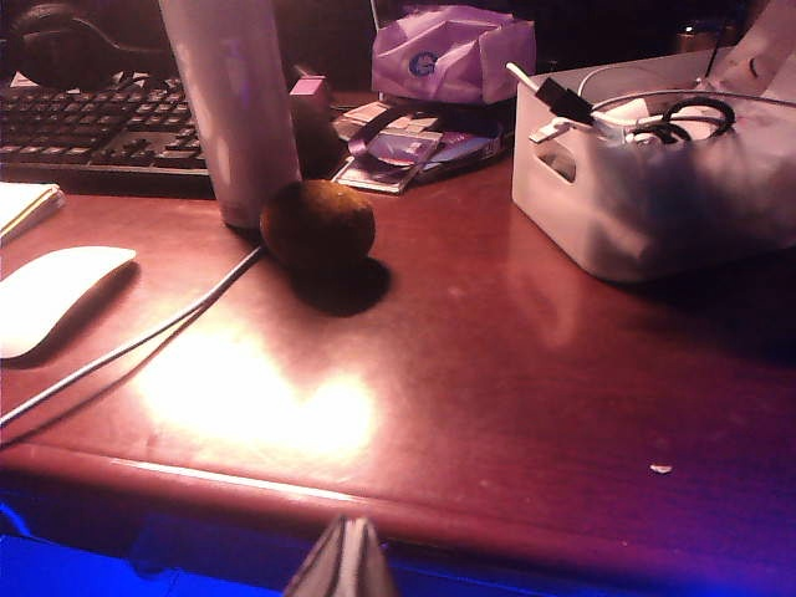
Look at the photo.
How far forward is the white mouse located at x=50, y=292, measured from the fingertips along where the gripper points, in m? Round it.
About 0.23m, forward only.
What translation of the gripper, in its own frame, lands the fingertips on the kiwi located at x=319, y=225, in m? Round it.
Move 0.05m to the left, 0.04m down and 0.25m forward.
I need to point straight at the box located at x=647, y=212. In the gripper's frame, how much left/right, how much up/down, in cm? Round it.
Aligning the claw with the box located at x=647, y=212 in the tool frame takes 14cm to the right and 3cm down.
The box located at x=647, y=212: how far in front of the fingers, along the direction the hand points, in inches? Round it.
Looks like 9in.
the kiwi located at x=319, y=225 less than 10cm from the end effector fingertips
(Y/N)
N
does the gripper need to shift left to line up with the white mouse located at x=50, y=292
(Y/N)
Y
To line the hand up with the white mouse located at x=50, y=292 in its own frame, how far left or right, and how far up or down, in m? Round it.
Shift 0.20m to the left and 0.08m down.
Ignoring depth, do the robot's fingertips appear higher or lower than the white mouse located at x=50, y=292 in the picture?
The robot's fingertips are lower in the picture.
